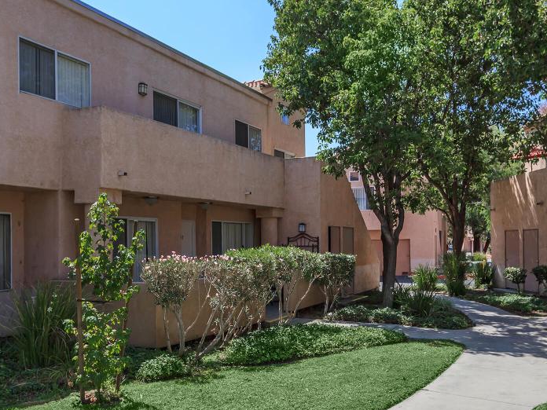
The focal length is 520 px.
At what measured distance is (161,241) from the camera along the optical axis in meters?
13.9

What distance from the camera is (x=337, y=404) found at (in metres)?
6.31

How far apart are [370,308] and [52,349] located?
913 cm

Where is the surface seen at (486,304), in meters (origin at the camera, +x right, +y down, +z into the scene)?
(7.25, 3.40, 17.75)

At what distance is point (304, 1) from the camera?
50.9 ft

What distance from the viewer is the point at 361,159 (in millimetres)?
13515

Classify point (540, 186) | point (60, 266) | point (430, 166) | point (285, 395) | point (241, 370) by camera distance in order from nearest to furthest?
1. point (285, 395)
2. point (241, 370)
3. point (60, 266)
4. point (430, 166)
5. point (540, 186)

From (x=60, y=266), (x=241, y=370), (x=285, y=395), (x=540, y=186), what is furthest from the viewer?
(x=540, y=186)

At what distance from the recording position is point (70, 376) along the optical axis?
7170 mm

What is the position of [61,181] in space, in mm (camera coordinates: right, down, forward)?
(-4428, -494, 10816)

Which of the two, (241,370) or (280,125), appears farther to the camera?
(280,125)

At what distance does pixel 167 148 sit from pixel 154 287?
5259 mm

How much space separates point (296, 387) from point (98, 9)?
32.0ft

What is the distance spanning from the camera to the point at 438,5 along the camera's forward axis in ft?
49.5

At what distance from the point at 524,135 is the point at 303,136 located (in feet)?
32.8

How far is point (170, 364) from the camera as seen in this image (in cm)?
782

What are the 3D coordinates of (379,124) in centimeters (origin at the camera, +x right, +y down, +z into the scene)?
(261, -196, 1289)

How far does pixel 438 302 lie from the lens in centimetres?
1525

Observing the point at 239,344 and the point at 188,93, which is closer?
the point at 239,344

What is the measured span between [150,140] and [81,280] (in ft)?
19.1

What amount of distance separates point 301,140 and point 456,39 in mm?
9440

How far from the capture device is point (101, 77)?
40.7 ft

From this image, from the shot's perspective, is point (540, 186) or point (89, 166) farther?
point (540, 186)
